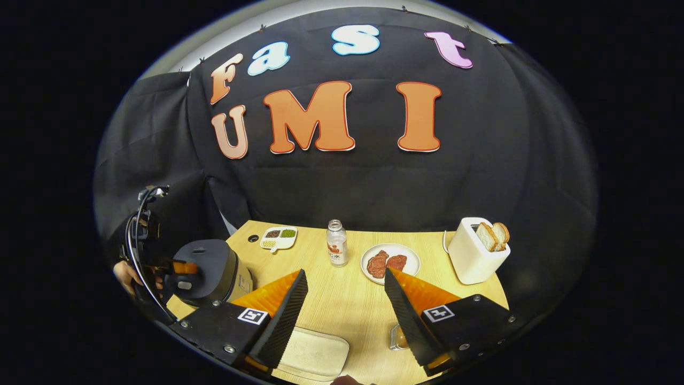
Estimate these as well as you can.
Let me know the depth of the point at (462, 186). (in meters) 0.591 meters
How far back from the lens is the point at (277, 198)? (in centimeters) 78.9 centimeters
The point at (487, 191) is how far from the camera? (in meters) 0.565 meters
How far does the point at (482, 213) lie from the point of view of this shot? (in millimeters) 616 millimeters
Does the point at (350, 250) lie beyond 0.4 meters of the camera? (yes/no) Yes
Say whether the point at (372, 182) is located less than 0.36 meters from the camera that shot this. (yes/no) No
